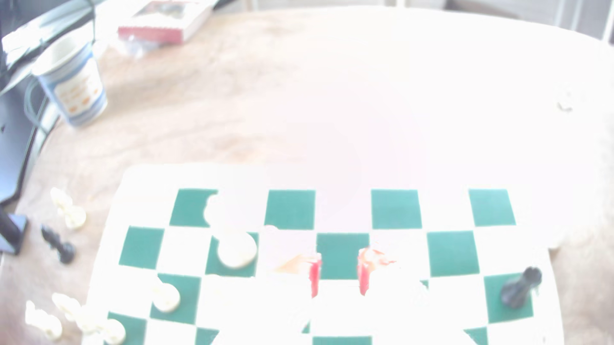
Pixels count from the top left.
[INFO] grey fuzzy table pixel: Not visible
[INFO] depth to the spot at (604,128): 33.6 centimetres
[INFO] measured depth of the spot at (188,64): 42.6 centimetres
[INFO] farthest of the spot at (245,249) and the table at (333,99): The table at (333,99)
